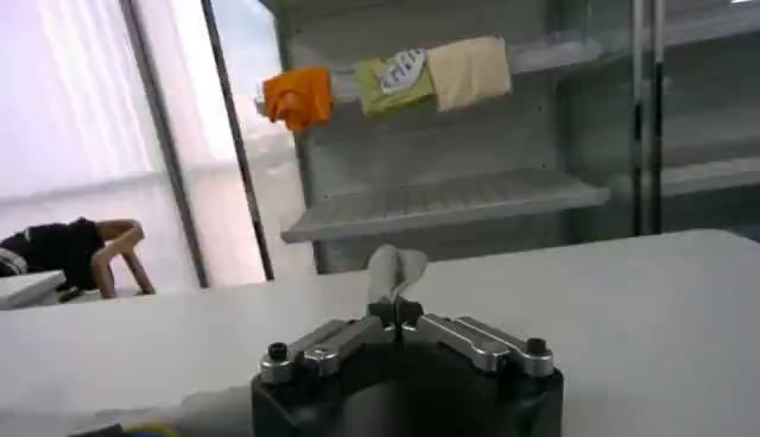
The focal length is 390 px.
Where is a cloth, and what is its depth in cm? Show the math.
Position in the image: (468, 65)
Edges: (433, 80), (507, 63)
Span in the image = sqrt((507 - 433)^2 + (80 - 63)^2) = 76 px
Actual span: about 18.7 cm
Depth = focal length * actual span / span in the image = 390 * 18.7 / 76 = 96.0 cm
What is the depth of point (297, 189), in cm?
141.3
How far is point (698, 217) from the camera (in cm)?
133.0
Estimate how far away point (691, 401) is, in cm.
25.0
